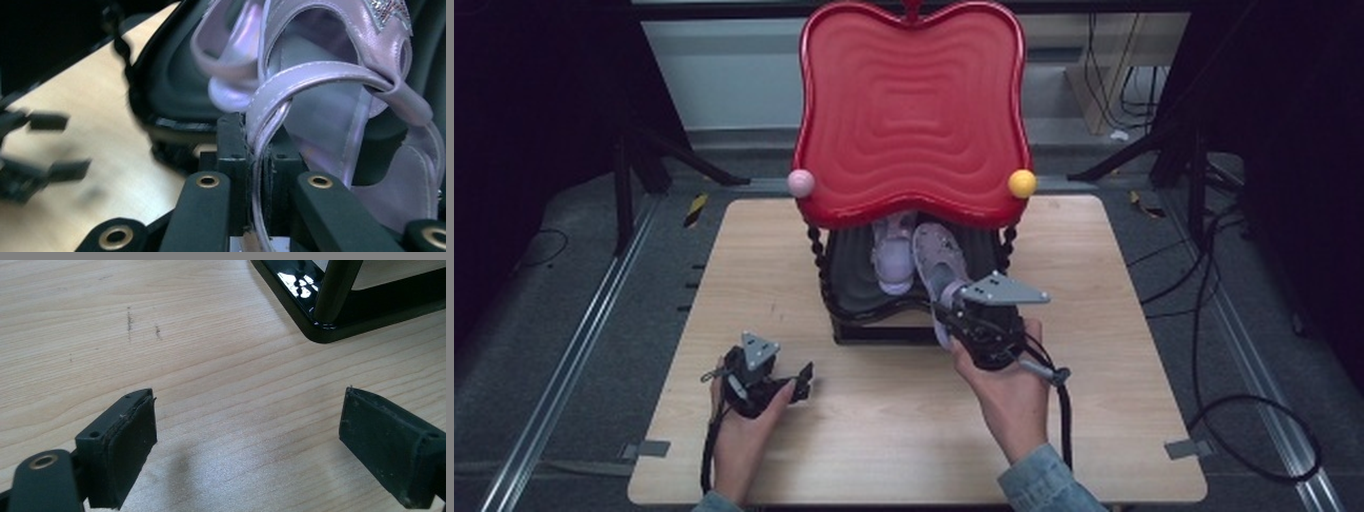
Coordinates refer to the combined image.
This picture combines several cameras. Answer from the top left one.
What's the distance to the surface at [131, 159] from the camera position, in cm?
33.6 cm.
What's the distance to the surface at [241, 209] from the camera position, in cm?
8.0 cm.
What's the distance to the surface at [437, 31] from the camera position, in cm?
19.8 cm.
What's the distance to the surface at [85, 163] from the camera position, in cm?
29.0 cm.
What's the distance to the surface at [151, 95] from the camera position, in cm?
26.0 cm.
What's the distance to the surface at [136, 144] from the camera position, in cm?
35.0 cm.
